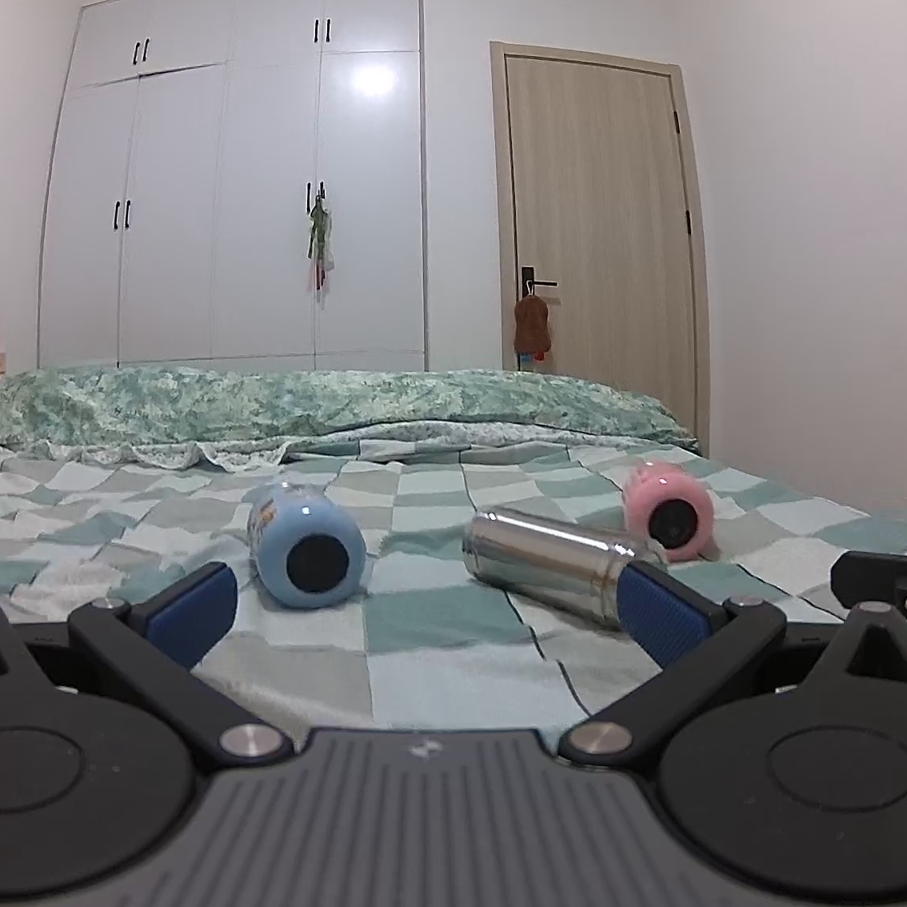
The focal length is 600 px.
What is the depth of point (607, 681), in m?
0.282
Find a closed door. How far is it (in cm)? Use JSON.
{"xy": [600, 222], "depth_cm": 234.8}
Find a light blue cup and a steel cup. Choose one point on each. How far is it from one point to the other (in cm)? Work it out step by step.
Light blue cup: at (308, 544), depth ~ 41.0 cm
Steel cup: at (556, 564), depth ~ 38.7 cm
Gap in the image plane ~ 17.0 cm
Depth gap = 41.0 - 38.7 = 2.3 cm
Total distance = sqrt(gap in the image plane**2 + depth gap**2) = sqrt(17.0**2 + 2.3**2) = 17.2 cm
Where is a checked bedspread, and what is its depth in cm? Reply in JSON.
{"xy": [32, 526], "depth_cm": 59.1}
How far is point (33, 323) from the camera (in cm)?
220.3
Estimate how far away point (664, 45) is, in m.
2.315
